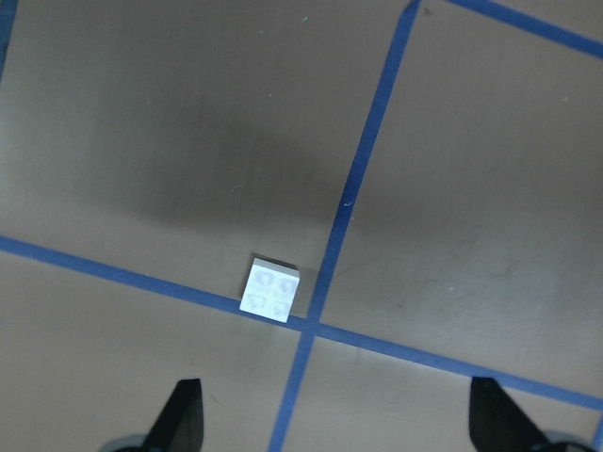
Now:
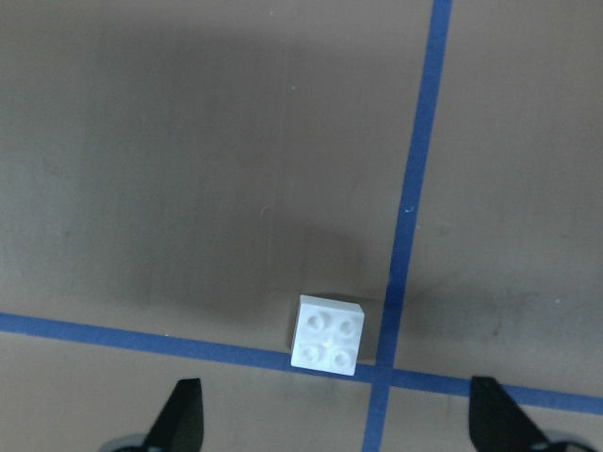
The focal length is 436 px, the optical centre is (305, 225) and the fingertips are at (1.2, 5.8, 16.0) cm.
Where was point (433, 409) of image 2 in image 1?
[346, 356]
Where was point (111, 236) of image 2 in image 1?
[112, 192]
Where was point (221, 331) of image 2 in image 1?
[190, 277]
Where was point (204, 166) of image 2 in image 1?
[192, 147]
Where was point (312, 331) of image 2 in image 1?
[258, 286]
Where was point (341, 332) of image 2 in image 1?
[280, 289]
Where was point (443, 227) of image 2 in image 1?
[371, 221]
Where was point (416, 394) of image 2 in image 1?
[334, 343]
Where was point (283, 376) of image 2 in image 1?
[233, 317]
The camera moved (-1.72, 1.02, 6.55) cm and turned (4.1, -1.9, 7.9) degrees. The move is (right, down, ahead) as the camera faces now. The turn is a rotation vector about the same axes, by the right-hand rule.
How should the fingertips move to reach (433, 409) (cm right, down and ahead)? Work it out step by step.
Match in image 1: (346, 356)
Lens distortion: small
With the camera's turn undone = (346, 356) rotated by (-4.1, 1.9, -7.9) degrees = (382, 383)
Parallax in x = 382 − 433 = -51 px
Pixels from centre = 382 − 305 = 77 px
Depth = (focal length × move right − pixels from centre × move ahead) / parallax = (436 × (-1.72) − 77 × 6.55) / (-51) = (-749.92 − 504.35) / (-51) = -1254.27 / (-51) = 24.6 cm
Right of the camera = (x − centre x) × depth / focal length = (433 − 305) × 24.6 / 436 = 7.2 cm
Down from the camera = (y − centre y) × depth / focal length = (409 − 225) × 24.6 / 436 = 10.4 cm
From the fingertips = (right, down, depth) − fingertips = (7.2, 10.4, 24.6) − (1.2, 5.8, 16.0) = (6.0, 4.6, 8.6) cm
Between the fingers? no
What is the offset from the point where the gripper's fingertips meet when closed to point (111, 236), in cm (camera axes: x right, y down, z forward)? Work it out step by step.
Match in image 1: (112, 192)
Lens distortion: small
With the camera's turn undone = (112, 192) rotated by (-4.1, 1.9, -7.9) degrees = (129, 249)
Parallax in x = 129 − 111 = 18 px
Pixels from centre = 129 − 305 = -176 px
Depth = (focal length × move right − pixels from centre × move ahead) / parallax = (436 × (-1.72) − (-176) × 6.55) / 18 = (-749.92 − (-1152.8)) / 18 = 402.88 / 18 = 22.4 cm
Right of the camera = (x − centre x) × depth / focal length = (111 − 305) × 22.4 / 436 = -10.0 cm
Down from the camera = (y − centre y) × depth / focal length = (236 − 225) × 22.4 / 436 = 0.6 cm
From the fingertips = (right, down, depth) − fingertips = (-10.0, 0.6, 22.4) − (1.2, 5.8, 16.0) = (-11.2, -5.2, 6.4) cm
Between the fingers? no
